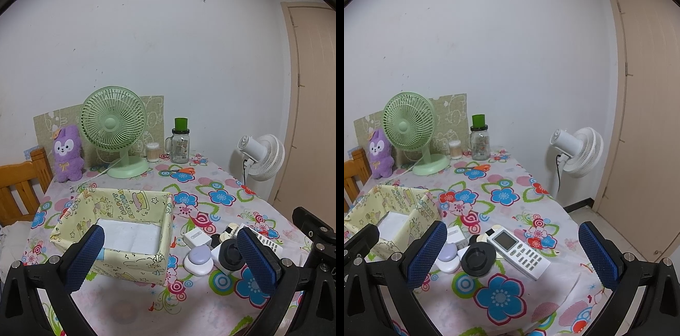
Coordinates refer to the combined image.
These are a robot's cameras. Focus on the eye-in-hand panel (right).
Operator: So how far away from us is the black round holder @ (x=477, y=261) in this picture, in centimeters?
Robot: 23.2 centimeters.
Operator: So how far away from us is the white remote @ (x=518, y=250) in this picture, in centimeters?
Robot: 25.7 centimeters.
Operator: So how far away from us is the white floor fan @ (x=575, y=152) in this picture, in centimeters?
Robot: 76.8 centimeters.
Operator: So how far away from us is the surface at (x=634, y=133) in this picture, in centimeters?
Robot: 85.5 centimeters.
